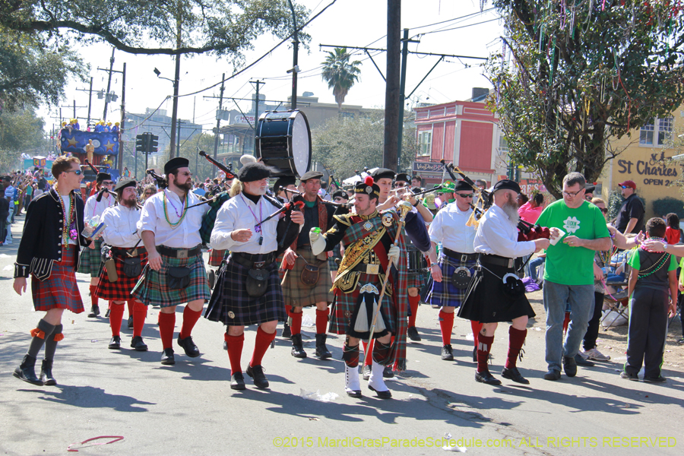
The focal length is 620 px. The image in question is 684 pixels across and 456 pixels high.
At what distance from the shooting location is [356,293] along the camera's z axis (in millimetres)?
5184

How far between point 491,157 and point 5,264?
108ft

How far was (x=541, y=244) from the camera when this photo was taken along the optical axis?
18.0 ft

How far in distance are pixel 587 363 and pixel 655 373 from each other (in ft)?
2.77

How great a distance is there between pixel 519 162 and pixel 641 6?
8.73 ft

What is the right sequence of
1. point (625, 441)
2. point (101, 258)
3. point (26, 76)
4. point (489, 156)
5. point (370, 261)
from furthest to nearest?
point (489, 156)
point (26, 76)
point (101, 258)
point (370, 261)
point (625, 441)

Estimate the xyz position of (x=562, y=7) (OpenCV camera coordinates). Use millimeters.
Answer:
(3004, -2993, 8414)

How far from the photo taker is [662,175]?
94.7 feet

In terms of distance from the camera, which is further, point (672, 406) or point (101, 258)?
point (101, 258)

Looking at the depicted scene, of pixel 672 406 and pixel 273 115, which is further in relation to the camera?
pixel 273 115

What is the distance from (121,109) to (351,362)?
37.4 m

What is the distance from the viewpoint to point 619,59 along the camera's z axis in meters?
8.23

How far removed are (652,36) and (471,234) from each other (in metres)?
3.85

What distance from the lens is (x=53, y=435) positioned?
13.1 feet

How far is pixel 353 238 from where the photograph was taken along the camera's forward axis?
17.1ft

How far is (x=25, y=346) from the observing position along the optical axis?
662 centimetres

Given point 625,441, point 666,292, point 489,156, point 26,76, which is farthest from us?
point 489,156

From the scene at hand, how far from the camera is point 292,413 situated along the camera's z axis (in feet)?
15.3

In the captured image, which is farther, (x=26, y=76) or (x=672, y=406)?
(x=26, y=76)

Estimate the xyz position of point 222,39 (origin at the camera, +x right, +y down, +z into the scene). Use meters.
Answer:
(-2.29, -3.61, 11.84)

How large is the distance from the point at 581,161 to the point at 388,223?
515 cm

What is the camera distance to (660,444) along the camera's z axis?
14.0ft

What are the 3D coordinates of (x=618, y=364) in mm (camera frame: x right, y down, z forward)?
(3127, 1544, 7000)
